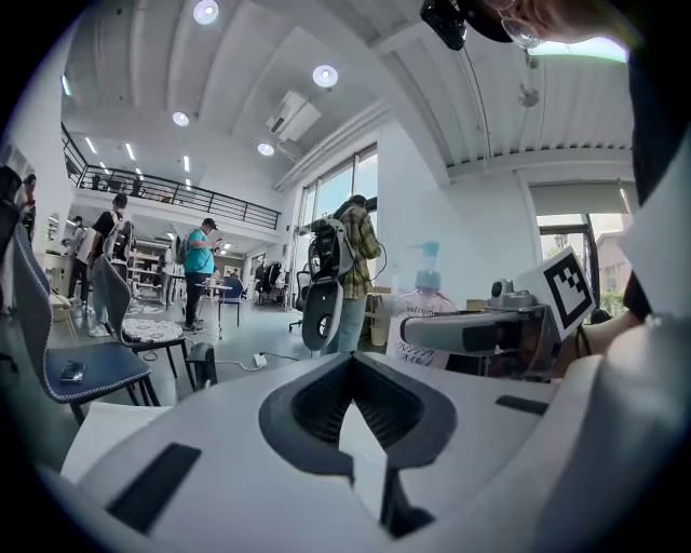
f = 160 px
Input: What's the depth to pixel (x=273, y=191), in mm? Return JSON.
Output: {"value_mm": 5406}
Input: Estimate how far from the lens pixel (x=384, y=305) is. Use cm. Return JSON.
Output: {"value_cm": 225.4}
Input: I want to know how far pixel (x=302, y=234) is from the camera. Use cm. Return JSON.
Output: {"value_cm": 443.5}
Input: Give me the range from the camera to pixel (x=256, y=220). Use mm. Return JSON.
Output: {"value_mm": 5052}
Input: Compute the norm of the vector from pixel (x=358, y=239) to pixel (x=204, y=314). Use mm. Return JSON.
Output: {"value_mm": 3304}
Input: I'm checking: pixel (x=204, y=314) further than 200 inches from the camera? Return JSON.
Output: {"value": false}
